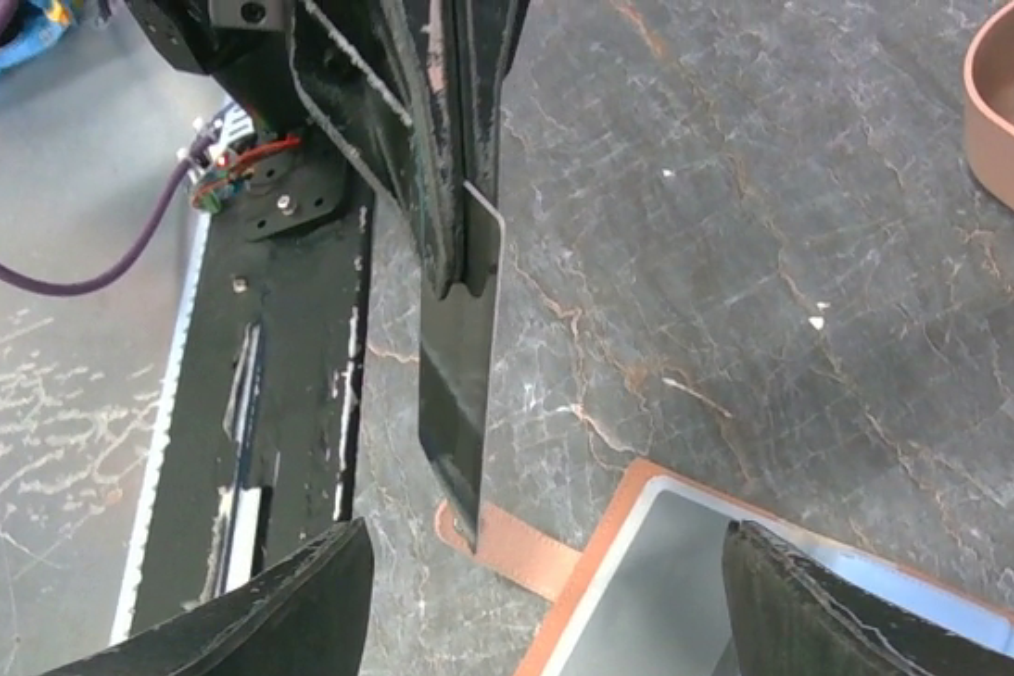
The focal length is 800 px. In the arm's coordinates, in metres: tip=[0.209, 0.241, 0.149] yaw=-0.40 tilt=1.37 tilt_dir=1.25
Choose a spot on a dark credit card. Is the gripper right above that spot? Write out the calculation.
Dark credit card: pixel (634, 649)
Where the gripper would land: (696, 668)
Gap right in the picture ≈ -0.021 m
Gap up in the picture ≈ 0.009 m
Picture right, in the arm's axes = (cos(yaw), sin(yaw)) = (cos(-0.40), sin(-0.40)) = (0.921, -0.389)
Picture up, in the arm's axes = (-sin(yaw), cos(yaw)) = (0.389, 0.921)
Move = gap right * picture right + gap up * picture up = -0.021 * (0.921, -0.389) + 0.009 * (0.389, 0.921) = (-0.016, 0.016) m
New position = tip + move = (0.209, 0.241) + (-0.016, 0.016) = (0.193, 0.257) m
Length of the move = sqrt((-0.016)^2 + 0.016^2) = 0.023 m
Lined up (within 0.02 m)? 0.023 >= 0.02, so no
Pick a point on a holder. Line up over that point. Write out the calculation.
Holder: pixel (607, 565)
Where the gripper would land: (696, 668)
Gap right in the picture ≈ -0.031 m
Gap up in the picture ≈ 0.039 m
Picture right, in the arm's axes = (cos(yaw), sin(yaw)) = (cos(-0.40), sin(-0.40)) = (0.921, -0.389)
Picture up, in the arm's axes = (-sin(yaw), cos(yaw)) = (0.389, 0.921)
Move = gap right * picture right + gap up * picture up = -0.031 * (0.921, -0.389) + 0.039 * (0.389, 0.921) = (-0.013, 0.048) m
New position = tip + move = (0.209, 0.241) + (-0.013, 0.048) = (0.196, 0.289) m
Length of the move = sqrt((-0.013)^2 + 0.048^2) = 0.050 m
Lined up to begin with (within 0.02 m)? 0.050 >= 0.02, so no
